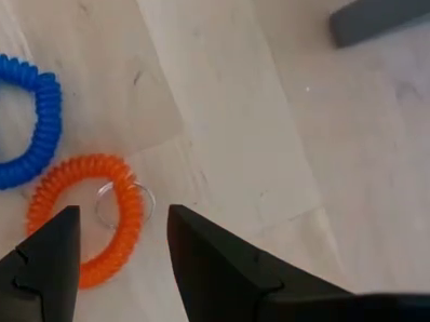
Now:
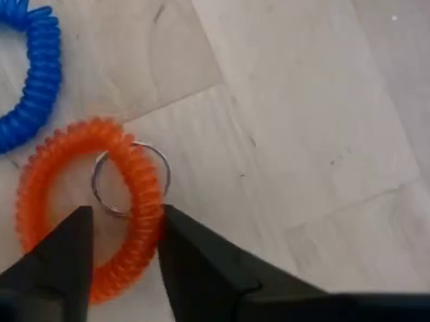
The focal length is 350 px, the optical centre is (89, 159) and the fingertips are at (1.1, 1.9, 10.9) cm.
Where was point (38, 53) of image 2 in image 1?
[44, 111]
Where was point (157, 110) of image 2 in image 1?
[133, 154]
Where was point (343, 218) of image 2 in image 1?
[267, 234]
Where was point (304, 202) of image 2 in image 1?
[240, 223]
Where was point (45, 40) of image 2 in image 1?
[50, 99]
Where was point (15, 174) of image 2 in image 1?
[24, 203]
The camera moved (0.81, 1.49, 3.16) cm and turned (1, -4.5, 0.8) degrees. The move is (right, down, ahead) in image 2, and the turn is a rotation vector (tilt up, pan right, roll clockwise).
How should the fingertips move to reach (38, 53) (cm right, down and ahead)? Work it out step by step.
Same point in image 1: (44, 111)
Lens distortion: small
Corrected for the turn = (44, 111) rotated by (-1, 4.5, -0.8) degrees = (71, 118)
Shift in y = 118 − 53 = 65 px
Pixels from centre = 118 − 159 = -41 px
Depth = (focal length × move down − pixels from centre × move ahead) ÷ shift = (350 × 1.49 − (-41) × 3.16) ÷ 65 = (521.5 − (-129.56)) ÷ 65 = 651.06 ÷ 65 = 10.0 cm
Right of the camera = (x − centre x) × depth ÷ focal length = (38 − 89) × 10.0 ÷ 350 = -1.5 cm
Down from the camera = (y − centre y) × depth ÷ focal length = (53 − 159) × 10.0 ÷ 350 = -3.0 cm
From the fingertips = (right, down, depth) − fingertips = (-1.5, -3.0, 10.0) − (1.1, 1.9, 10.9) = (-2.6, -4.9, -0.9) cm
Between the fingers? no
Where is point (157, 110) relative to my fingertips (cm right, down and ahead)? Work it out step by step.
Same point in image 1: (133, 154)
Lens distortion: small
Corrected for the turn = (133, 154) rotated by (-1, 4.5, -0.8) degrees = (161, 159)
Shift in y = 159 − 110 = 49 px
Pixels from centre = 159 − 159 = 0 px
Depth = (focal length × move down − pixels from centre × move ahead) ÷ shift = (350 × 1.49 − 0 × 3.16) ÷ 49 = (521.5 − 0) ÷ 49 = 521.5 ÷ 49 = 10.6 cm
Right of the camera = (x − centre x) × depth ÷ focal length = (157 − 89) × 10.6 ÷ 350 = 2.1 cm
Down from the camera = (y − centre y) × depth ÷ focal length = (110 − 159) × 10.6 ÷ 350 = -1.5 cm
From the fingertips = (right, down, depth) − fingertips = (2.1, -1.5, 10.6) − (1.1, 1.9, 10.9) = (1.0, -3.4, -0.3) cm
Between the fingers? no
